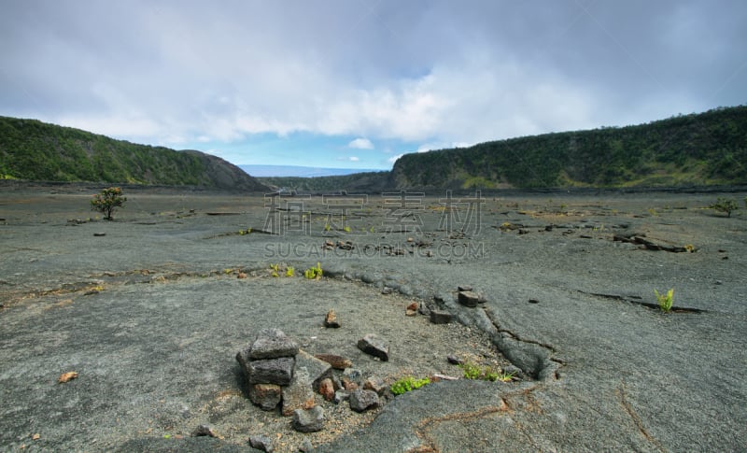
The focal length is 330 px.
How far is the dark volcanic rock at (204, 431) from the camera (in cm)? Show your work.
Opposite edges: (193, 432), (215, 434)
Physical size ≈ 19.2 cm
Size in the image = √((215 - 193)² + (434 - 432)²) = 22 px
Distance = focal length × physical size / size in the image = 330 × 19.2 / 22 = 288.0 cm
